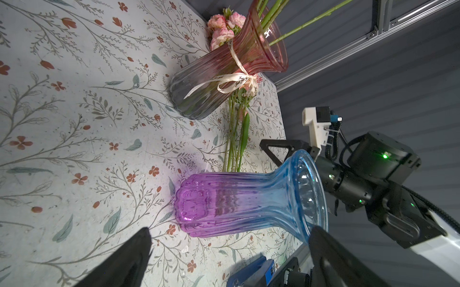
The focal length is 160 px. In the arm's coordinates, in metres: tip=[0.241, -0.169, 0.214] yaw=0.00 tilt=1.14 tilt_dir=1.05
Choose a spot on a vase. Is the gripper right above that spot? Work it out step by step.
Vase: at (224, 203)
Where the gripper would land: (116, 231)
Gap right in the picture: about 0.085 m
Gap up in the picture: about 0.031 m
Picture right, in the arm's axes = (cos(yaw), sin(yaw)) = (cos(0.00), sin(0.00)) = (1.000, 0.000)
Picture up, in the arm's axes = (-sin(yaw), cos(yaw)) = (0.000, 1.000)
Move = gap right * picture right + gap up * picture up = 0.085 * (1.000, 0.000) + 0.031 * (0.000, 1.000) = (0.085, 0.031) m
Goal = tip + move = (0.241, -0.169) + (0.085, 0.031) = (0.326, -0.138) m
Length of the move = sqrt(0.085^2 + 0.031^2) = 0.090 m
Lined up (within 0.02 m)? 0.090 >= 0.02, so no
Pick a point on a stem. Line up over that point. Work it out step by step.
Stem: at (270, 22)
Where the gripper would land: (116, 231)
Gap right in the picture: about 0.065 m
Gap up in the picture: about 0.254 m
Picture right, in the arm's axes = (cos(yaw), sin(yaw)) = (cos(0.00), sin(0.00)) = (1.000, 0.000)
Picture up, in the arm's axes = (-sin(yaw), cos(yaw)) = (0.000, 1.000)
Move = gap right * picture right + gap up * picture up = 0.065 * (1.000, 0.000) + 0.254 * (0.000, 1.000) = (0.065, 0.254) m
Goal = tip + move = (0.241, -0.169) + (0.065, 0.254) = (0.306, 0.085) m
Length of the move = sqrt(0.065^2 + 0.254^2) = 0.262 m
Lined up before moving (within 0.02 m)? 0.262 >= 0.02, so no
